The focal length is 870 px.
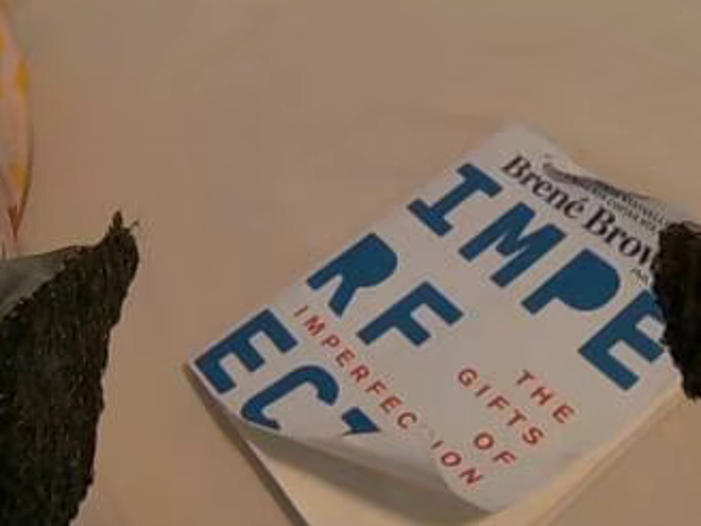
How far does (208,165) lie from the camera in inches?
17.13

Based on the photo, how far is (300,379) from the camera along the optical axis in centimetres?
36.1

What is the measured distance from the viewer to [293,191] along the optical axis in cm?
42.2

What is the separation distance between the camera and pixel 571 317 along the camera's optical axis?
36.0 centimetres

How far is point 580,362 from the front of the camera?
34.9 centimetres

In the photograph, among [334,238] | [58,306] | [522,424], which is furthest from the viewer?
[334,238]

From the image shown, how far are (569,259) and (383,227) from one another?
0.277 ft

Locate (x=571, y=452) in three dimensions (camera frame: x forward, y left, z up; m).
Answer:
(0.332, -0.082, -0.070)

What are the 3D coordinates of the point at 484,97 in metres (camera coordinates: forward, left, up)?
(0.445, -0.069, 0.086)

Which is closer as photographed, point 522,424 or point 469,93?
point 522,424

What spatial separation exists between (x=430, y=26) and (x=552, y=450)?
0.250 m

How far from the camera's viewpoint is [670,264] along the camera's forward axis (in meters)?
0.111

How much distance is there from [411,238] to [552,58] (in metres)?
0.139

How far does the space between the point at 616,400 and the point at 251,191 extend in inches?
7.63

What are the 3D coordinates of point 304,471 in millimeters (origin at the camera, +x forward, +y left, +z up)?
(346, 19, -81)

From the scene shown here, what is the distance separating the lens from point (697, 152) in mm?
419

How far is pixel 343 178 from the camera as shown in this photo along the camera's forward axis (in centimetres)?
42.4

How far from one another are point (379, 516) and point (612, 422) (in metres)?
0.095

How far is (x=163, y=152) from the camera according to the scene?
44.2 centimetres

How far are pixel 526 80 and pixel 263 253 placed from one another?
0.549 ft

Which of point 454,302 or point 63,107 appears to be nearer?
point 454,302

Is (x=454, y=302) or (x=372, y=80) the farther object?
(x=372, y=80)

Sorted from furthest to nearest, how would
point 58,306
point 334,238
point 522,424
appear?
point 334,238
point 522,424
point 58,306
